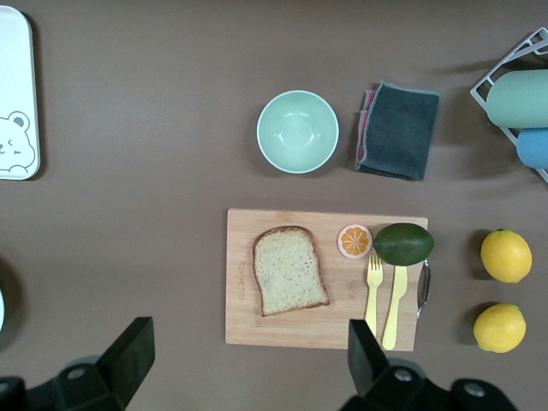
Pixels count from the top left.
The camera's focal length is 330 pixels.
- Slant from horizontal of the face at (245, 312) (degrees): 1
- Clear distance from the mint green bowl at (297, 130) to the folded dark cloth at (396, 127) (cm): 4
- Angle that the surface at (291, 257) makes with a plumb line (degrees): 89
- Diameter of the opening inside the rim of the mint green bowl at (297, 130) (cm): 11
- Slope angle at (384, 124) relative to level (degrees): 9
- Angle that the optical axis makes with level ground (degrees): 82
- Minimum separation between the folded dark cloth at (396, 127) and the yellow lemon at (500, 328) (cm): 24
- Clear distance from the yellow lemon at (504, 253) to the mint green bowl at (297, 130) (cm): 29
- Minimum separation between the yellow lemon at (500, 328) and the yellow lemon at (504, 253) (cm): 5
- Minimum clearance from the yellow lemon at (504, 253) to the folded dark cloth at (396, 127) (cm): 14
